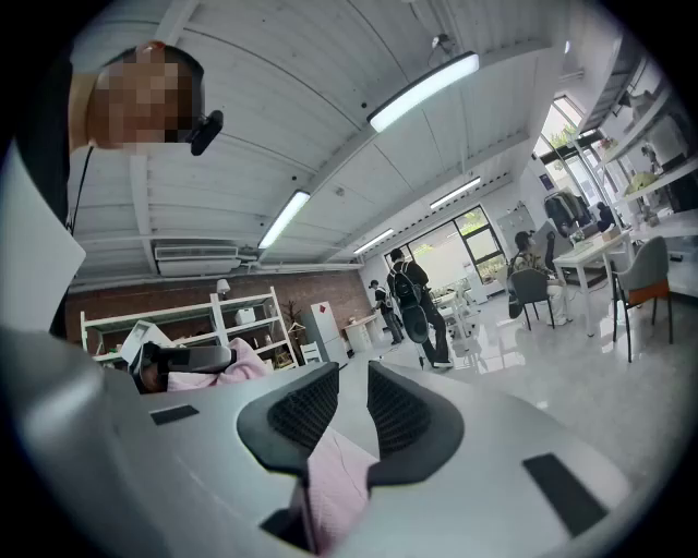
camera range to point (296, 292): 420 centimeters
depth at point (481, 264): 431 centimeters
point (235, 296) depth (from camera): 299 centimeters
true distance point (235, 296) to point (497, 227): 699 centimeters
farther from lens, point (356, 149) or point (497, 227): Point (497, 227)
